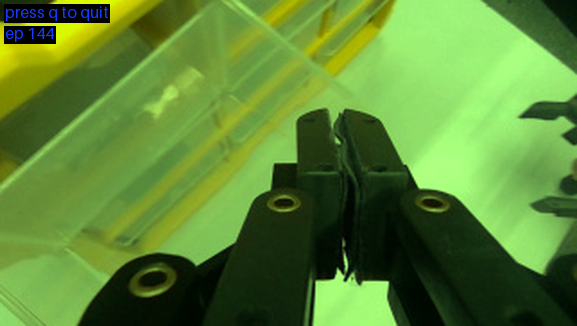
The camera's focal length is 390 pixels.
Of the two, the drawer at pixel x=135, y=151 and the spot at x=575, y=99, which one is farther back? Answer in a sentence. It would be the spot at x=575, y=99.
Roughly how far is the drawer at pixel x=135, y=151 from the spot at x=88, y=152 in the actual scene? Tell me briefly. ~0.037 m
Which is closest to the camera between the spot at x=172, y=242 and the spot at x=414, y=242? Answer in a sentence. The spot at x=414, y=242 is closest.
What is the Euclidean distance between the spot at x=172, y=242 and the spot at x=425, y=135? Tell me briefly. ~0.311 m
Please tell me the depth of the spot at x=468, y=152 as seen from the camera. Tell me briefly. Around 0.458 m.
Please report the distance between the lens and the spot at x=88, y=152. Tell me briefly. Close to 0.155 m.
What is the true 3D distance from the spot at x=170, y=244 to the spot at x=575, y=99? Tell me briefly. About 0.429 m apart.
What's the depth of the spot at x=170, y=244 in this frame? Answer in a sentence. Its depth is about 0.401 m.
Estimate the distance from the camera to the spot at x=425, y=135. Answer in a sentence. It's about 0.460 m away.
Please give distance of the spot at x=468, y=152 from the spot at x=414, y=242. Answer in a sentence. The distance is about 0.435 m.
